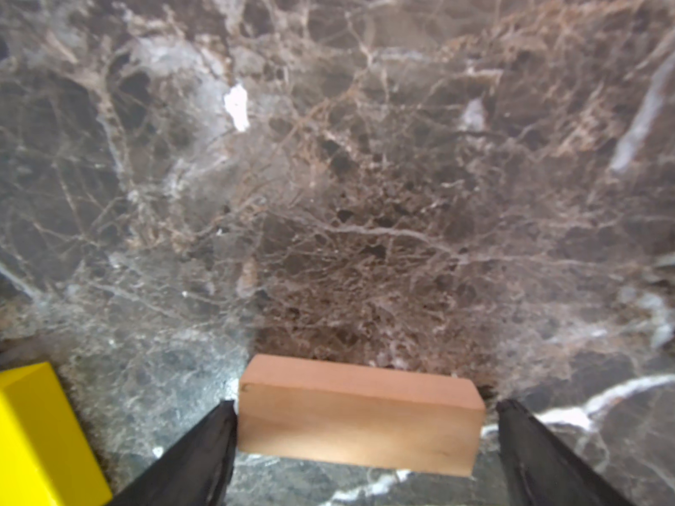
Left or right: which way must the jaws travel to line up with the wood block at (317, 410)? left
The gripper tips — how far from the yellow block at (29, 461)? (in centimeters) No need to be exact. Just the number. 11
